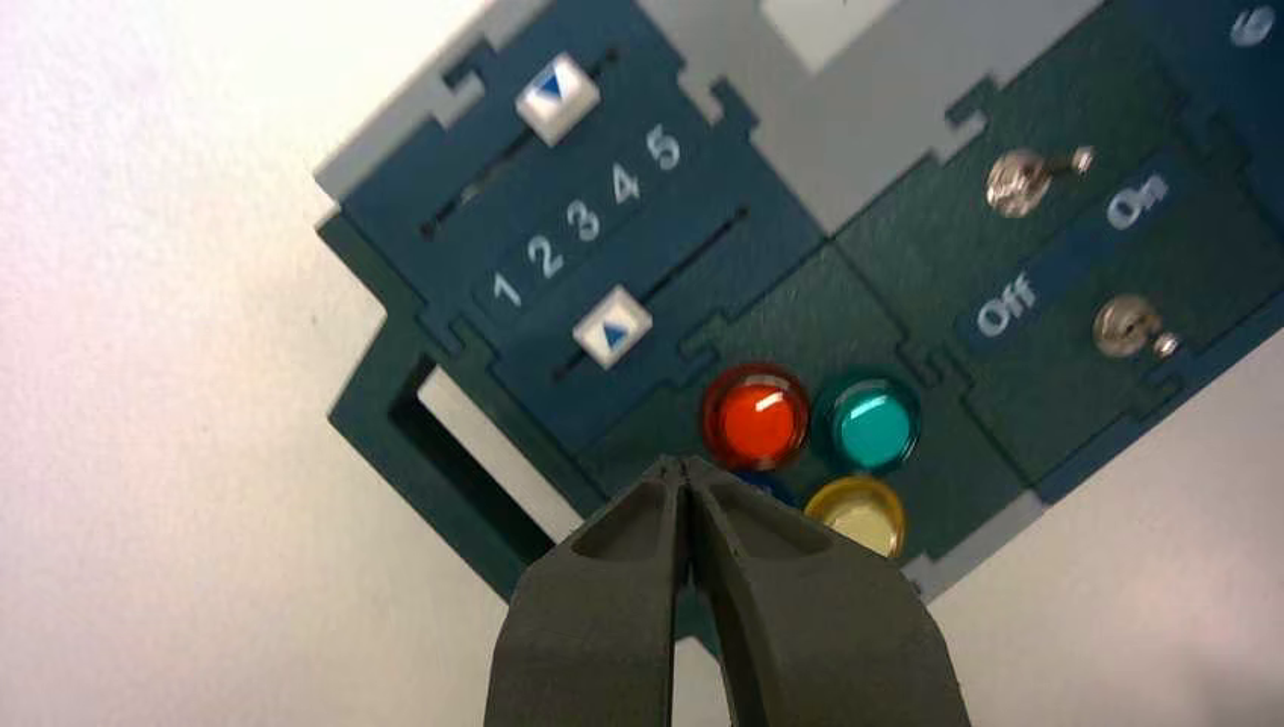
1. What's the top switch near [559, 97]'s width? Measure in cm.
Roughly 2.0 cm
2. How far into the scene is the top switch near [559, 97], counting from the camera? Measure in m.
Roughly 0.176 m
